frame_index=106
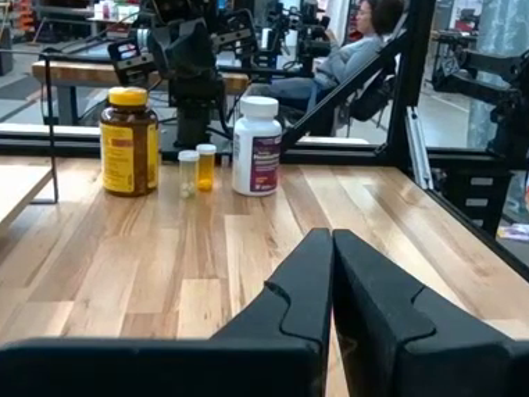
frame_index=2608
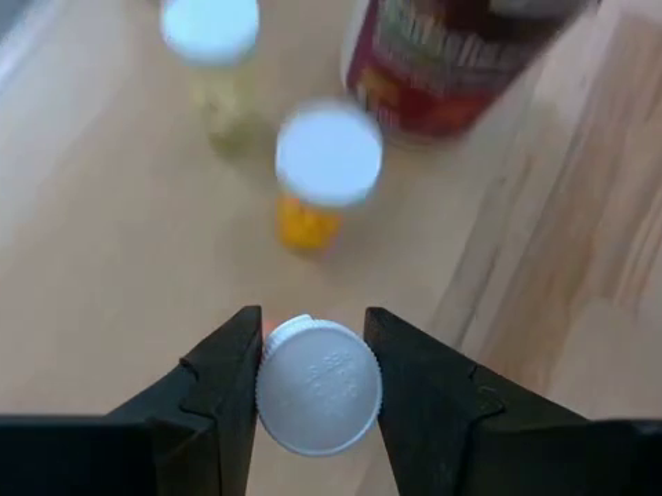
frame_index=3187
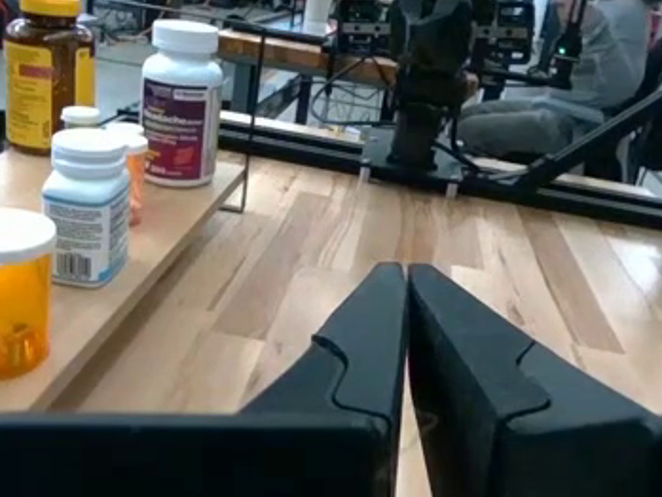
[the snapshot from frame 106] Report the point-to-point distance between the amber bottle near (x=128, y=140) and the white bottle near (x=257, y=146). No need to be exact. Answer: about 162mm
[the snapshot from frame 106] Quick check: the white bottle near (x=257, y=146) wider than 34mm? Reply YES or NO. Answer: YES
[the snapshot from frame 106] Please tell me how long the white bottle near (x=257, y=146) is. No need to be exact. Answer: about 135mm
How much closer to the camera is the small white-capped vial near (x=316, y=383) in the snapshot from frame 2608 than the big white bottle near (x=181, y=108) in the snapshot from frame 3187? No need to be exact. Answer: 404mm
